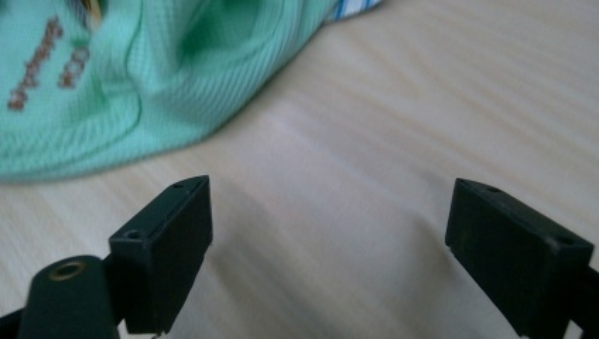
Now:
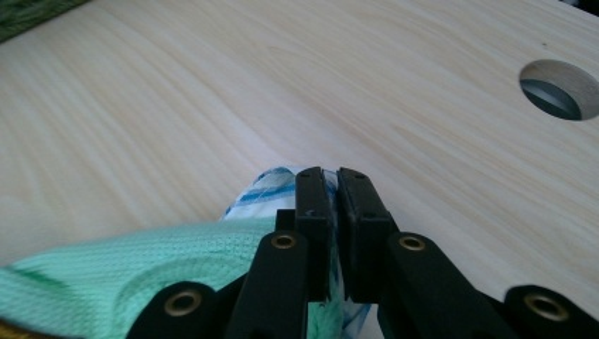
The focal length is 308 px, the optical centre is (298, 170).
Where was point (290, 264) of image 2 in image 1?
on the gripper
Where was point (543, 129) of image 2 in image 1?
out of view
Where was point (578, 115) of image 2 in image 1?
out of view
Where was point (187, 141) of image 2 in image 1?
out of view
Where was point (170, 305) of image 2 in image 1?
on the gripper
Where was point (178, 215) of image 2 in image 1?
out of view
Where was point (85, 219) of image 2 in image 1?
out of view
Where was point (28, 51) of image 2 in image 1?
out of view
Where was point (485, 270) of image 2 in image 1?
out of view
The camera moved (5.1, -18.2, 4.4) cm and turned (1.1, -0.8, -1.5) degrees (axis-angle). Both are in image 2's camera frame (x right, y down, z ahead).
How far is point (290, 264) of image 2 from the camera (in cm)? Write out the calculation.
Match in image 1: it moves with the camera, so can't triangulate
Depth by eye ≈ 6.2 cm
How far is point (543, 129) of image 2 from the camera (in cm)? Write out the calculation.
Match in image 1: out of view, so can't triangulate
Depth by eye ≈ 17.2 cm
